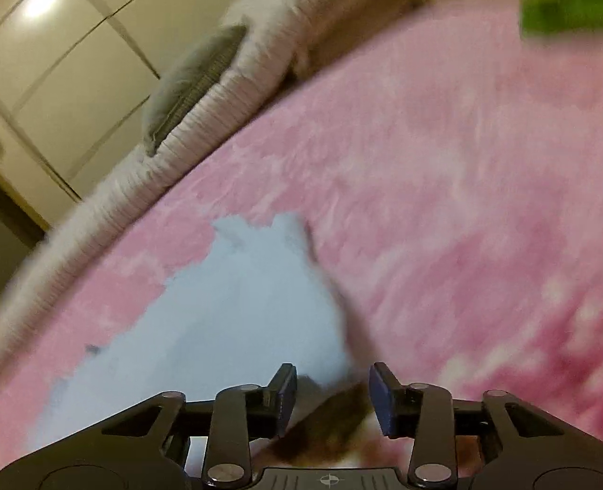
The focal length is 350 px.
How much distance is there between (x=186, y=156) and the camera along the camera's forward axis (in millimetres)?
744

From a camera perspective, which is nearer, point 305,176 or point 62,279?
point 305,176

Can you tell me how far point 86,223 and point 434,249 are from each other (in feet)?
2.79

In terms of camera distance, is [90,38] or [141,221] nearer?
[141,221]

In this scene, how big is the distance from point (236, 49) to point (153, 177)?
1.141 ft

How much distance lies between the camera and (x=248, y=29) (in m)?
0.70

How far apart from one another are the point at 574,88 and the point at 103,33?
89.03 inches

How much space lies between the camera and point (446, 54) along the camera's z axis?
0.47 metres

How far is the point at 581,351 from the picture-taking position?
12.1 centimetres

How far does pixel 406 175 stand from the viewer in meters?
0.31

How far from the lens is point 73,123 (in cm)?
172.2

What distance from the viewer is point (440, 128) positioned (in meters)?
0.34

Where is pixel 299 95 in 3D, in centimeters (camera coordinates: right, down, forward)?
(-0.7, -31.4, 70.2)

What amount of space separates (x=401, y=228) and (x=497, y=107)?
0.588ft

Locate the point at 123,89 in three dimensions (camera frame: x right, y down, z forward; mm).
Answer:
(-1060, -959, 1796)

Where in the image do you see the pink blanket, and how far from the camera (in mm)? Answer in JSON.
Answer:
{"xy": [495, 195], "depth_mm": 224}

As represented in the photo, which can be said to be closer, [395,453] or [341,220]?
[395,453]

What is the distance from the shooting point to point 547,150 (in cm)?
22.1
